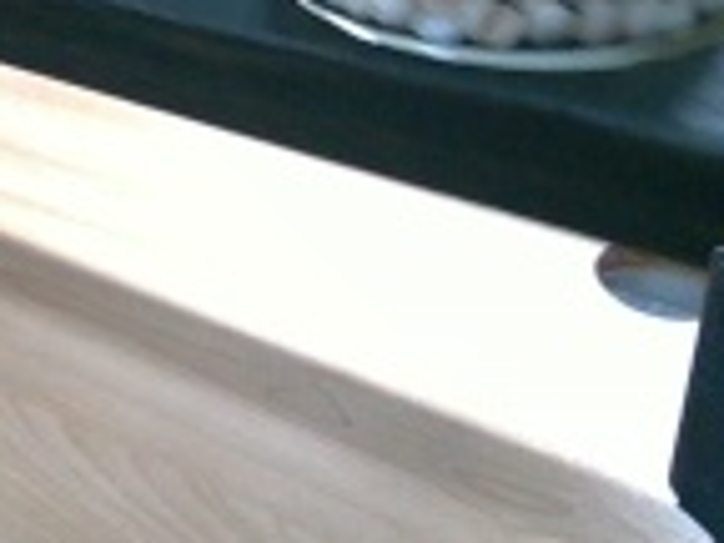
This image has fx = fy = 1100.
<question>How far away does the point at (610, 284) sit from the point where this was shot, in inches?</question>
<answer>~16.5 inches</answer>
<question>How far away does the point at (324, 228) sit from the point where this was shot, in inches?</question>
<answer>~17.2 inches</answer>
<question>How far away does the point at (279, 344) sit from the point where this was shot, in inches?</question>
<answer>~15.0 inches</answer>
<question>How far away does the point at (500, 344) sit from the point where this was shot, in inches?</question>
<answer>~15.3 inches</answer>
